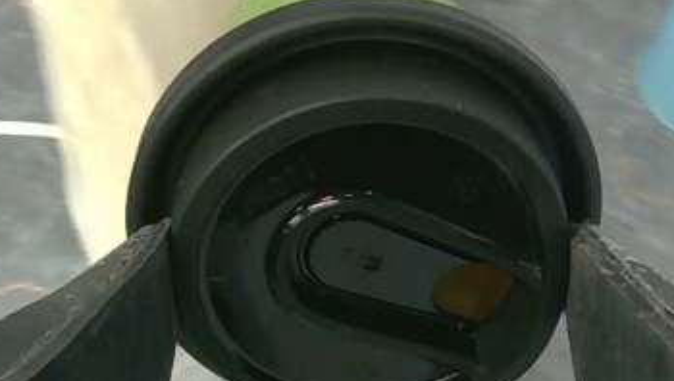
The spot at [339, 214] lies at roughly 14.1 cm from the camera.
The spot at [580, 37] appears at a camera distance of 61.5 cm.
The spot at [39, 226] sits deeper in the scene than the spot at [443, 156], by 43.9 cm.
